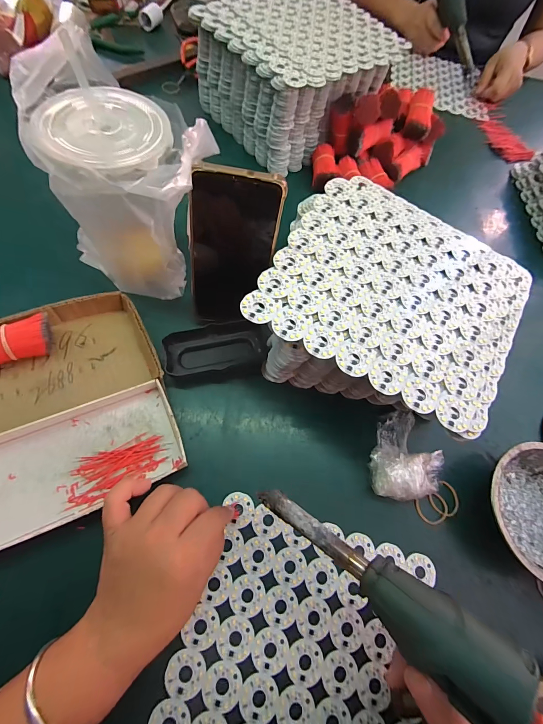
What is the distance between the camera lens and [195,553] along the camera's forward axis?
8.99 inches

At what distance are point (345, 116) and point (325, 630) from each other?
0.625 metres

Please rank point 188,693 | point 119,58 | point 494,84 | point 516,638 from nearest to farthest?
point 188,693, point 516,638, point 119,58, point 494,84

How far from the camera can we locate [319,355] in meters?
0.266

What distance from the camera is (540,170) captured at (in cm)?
55.0

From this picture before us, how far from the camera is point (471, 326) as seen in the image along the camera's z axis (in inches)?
11.96

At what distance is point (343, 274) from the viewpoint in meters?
0.306

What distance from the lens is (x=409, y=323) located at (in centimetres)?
29.4

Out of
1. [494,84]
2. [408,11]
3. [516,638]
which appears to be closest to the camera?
[516,638]

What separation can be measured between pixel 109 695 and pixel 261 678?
11.5 centimetres

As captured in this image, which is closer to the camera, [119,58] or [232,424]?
[232,424]

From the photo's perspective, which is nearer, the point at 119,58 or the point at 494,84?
the point at 119,58

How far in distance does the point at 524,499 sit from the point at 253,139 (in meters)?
0.596

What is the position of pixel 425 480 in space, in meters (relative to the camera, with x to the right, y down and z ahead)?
(0.154, 0.118, 0.316)

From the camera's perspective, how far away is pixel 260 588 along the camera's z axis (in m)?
0.279

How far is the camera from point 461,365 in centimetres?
28.3

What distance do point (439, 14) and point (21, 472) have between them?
41.26 inches

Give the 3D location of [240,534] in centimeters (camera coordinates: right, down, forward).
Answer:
(-2.8, 16.0, 29.4)

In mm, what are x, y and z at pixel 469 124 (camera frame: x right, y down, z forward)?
(400, -481, 643)

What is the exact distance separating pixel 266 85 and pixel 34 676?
2.059ft

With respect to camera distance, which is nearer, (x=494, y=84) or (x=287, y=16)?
(x=287, y=16)

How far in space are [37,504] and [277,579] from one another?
0.727 feet

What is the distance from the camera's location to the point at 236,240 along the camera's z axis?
1.779 ft
